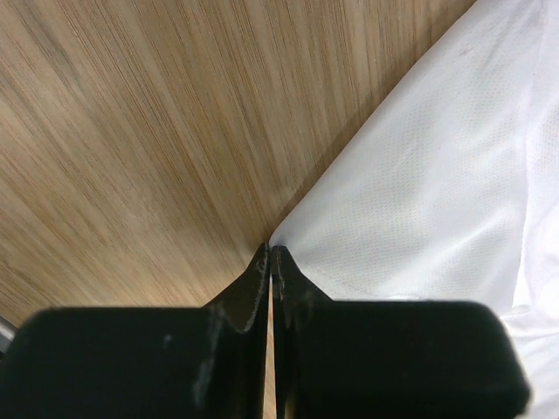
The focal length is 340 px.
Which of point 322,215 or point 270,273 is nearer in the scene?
point 270,273

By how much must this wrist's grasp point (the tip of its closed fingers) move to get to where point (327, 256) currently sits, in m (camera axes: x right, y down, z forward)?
(0.025, 0.002, 0.005)

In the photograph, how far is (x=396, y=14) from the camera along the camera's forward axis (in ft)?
0.351

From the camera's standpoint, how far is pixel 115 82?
0.099 m

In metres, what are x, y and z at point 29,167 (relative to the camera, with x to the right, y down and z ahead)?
(-0.080, -0.014, 0.107)

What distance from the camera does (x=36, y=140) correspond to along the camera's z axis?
0.340ft

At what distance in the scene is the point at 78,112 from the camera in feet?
0.333

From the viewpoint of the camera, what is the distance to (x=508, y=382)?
0.098 feet

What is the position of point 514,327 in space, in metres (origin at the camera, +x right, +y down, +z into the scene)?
(0.157, 0.078, 0.226)

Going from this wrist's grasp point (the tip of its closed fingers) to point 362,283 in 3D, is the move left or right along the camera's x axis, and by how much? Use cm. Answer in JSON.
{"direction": "right", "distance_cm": 4.3}

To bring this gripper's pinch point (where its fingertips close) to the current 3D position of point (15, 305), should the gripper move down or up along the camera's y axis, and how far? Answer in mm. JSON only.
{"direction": "down", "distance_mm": 20}

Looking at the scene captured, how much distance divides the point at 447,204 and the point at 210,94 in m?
0.111

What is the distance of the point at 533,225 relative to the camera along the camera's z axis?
0.177m

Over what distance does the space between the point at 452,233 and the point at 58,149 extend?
0.164 m

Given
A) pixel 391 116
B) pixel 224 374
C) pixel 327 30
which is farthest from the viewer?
pixel 391 116

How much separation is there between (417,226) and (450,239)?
0.023 meters

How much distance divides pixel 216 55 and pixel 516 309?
22.9cm

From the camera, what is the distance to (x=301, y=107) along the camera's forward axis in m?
0.117

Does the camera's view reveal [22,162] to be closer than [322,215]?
Yes

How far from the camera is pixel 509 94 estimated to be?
0.429ft

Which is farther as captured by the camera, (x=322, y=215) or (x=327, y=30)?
(x=322, y=215)

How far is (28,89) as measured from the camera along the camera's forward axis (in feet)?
0.312

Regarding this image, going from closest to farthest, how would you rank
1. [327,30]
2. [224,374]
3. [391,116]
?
[224,374], [327,30], [391,116]

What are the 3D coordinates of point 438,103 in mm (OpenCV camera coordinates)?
(59, -40, 127)

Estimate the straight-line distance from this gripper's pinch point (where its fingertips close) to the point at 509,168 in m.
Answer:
0.111

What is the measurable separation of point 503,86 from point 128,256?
159 millimetres

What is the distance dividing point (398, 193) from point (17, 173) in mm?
138
